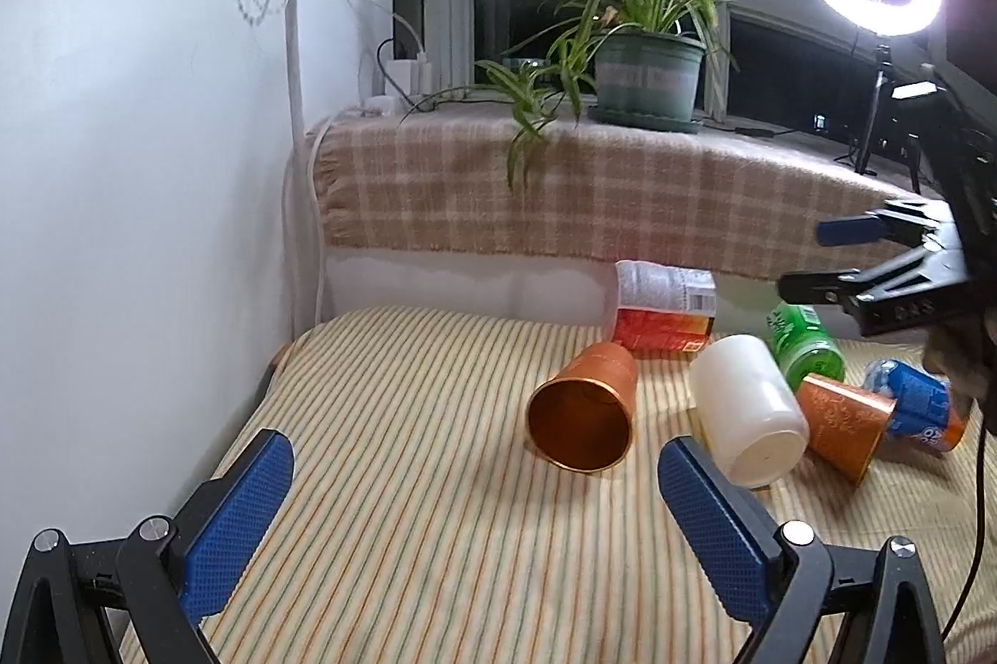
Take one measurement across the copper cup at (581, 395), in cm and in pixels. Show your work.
Real span ≈ 8.3 cm
Edges: (575, 471), (585, 349)
Apparent span = √((585 - 575)² + (471 - 349)²) = 122 px
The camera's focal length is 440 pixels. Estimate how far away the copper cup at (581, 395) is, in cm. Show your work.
Distance from the camera = focal length · real span / apparent span = 440 · 8.3 / 122 = 29.9 cm
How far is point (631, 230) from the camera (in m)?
0.406
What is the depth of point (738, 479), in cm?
23.6
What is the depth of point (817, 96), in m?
0.846
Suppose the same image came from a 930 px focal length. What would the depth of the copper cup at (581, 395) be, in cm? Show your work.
Distance from the camera = focal length · real span / apparent span = 930 · 8.3 / 122 = 63.3 cm
